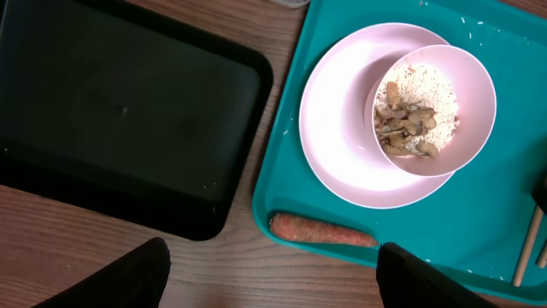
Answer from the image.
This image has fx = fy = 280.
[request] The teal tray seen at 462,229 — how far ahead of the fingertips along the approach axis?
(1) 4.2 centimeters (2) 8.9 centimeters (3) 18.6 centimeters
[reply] 3
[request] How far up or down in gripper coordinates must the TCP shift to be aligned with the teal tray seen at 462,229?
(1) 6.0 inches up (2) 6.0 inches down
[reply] 2
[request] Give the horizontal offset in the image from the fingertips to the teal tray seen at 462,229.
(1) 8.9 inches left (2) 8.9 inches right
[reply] 2
